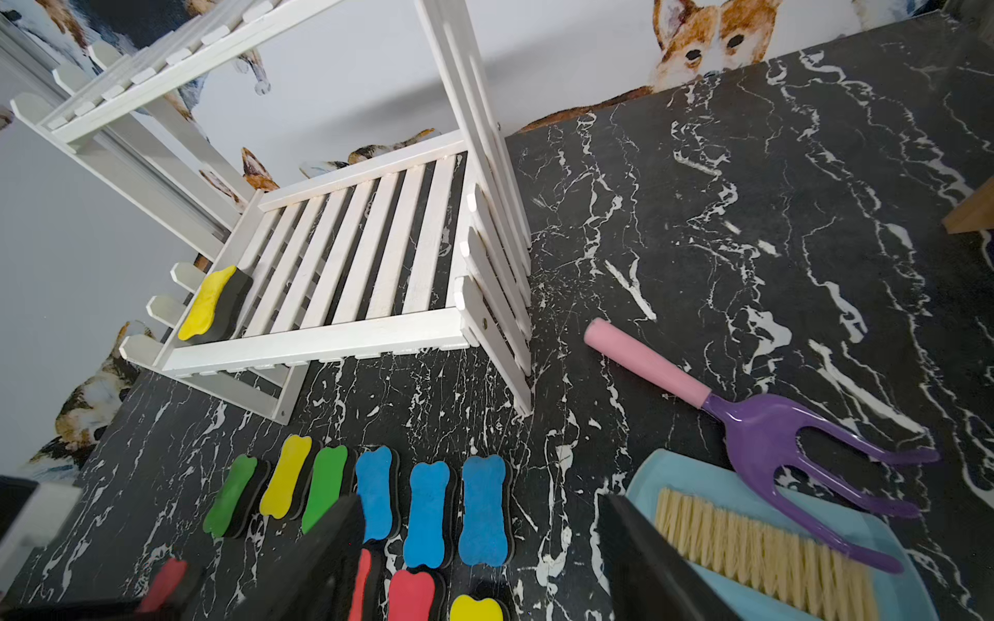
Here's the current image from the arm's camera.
how far do the fingers have to go forward to get to the light-blue dustpan
Report lengths in metres. Format: JSON
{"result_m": 0.117}
How far sideways must you move the gripper to be aligned with the yellow eraser near 277,499? Report lengths in metres. Format: JSON Positive means right.
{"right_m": -0.206}
Is the gripper going to be short of the pink handle even after moving 0.12 meters in the direction it points? Format: JSON
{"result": true}
What distance is the yellow eraser near 277,499 from the camera at? Report lengths in metres. Format: JSON
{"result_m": 0.340}
How far to the left or right of where the gripper is pointing is the light-blue dustpan? Report lengths in metres. Format: JSON Use signs: + is right.
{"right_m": 0.131}
